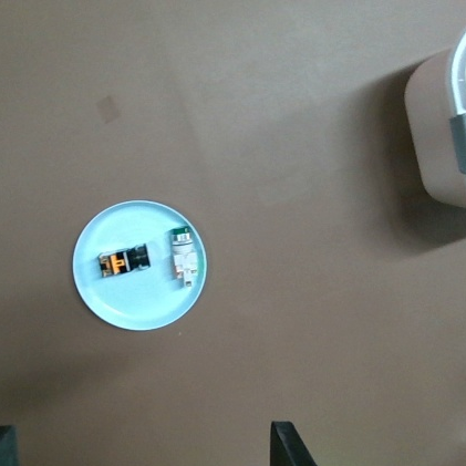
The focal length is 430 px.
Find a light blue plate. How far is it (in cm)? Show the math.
Position in the image: (146, 299)
Opposite edges: (93, 218), (186, 312)
Size in the image = √((186 - 93)² + (312 - 218)²) = 132 px
Actual size ≈ 18.4 cm
Distance = focal length · actual size / size in the image = 430 · 18.4 / 132 = 59.9 cm
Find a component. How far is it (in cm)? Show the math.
Position in the image: (184, 248)
Opposite edges: (180, 227), (189, 286)
Size in the image = √((189 - 180)² + (286 - 227)²) = 60 px
Actual size ≈ 8.2 cm
Distance = focal length · actual size / size in the image = 430 · 8.2 / 60 = 58.8 cm
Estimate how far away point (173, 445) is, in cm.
67.2
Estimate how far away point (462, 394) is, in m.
0.676
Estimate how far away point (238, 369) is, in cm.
64.9
